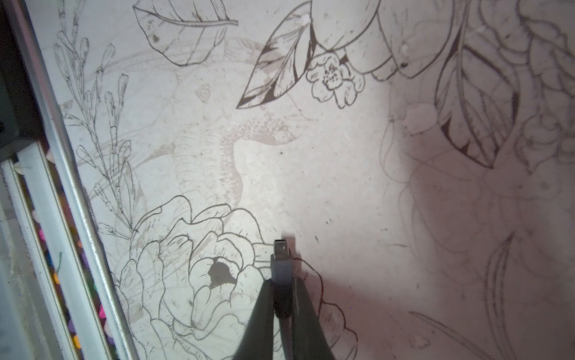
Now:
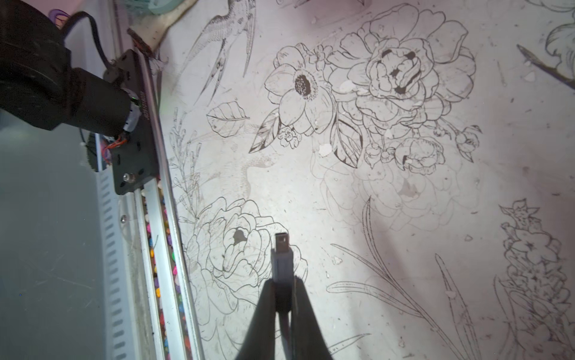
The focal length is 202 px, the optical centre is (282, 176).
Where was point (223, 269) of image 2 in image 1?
[192, 324]
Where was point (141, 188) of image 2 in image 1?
[14, 160]
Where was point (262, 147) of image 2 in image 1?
[269, 97]
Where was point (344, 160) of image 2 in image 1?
[464, 148]
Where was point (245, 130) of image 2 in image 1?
[228, 53]
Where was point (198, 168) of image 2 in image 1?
[127, 130]
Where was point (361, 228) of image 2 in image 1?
[480, 291]
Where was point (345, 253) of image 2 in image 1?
[437, 332]
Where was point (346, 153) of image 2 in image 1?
[471, 132]
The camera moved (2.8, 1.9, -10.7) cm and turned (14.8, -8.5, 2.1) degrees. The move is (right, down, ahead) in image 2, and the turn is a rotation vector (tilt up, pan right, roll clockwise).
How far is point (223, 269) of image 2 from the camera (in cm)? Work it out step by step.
Match in image 1: (192, 324)
Lens distortion: small, but non-square pixels can throw off triangulation
Depth by eye ≈ 20.1 cm
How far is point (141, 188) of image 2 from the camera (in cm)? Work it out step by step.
Match in image 1: (14, 160)
Lens distortion: small
Corrected for the turn = (14, 160) rotated by (-14.8, 8.5, -2.1) degrees = (80, 219)
Disparity in x = 80 − 141 = -61 px
Pixels from centre = 80 − 282 = -202 px
Depth = (focal length × move right − pixels from centre × move ahead) / disparity = (202 × 2.8 − (-202) × (-10.7)) / (-61) = (565.6 − 2161.4) / (-61) = -1595.8 / (-61) = 26.2 cm
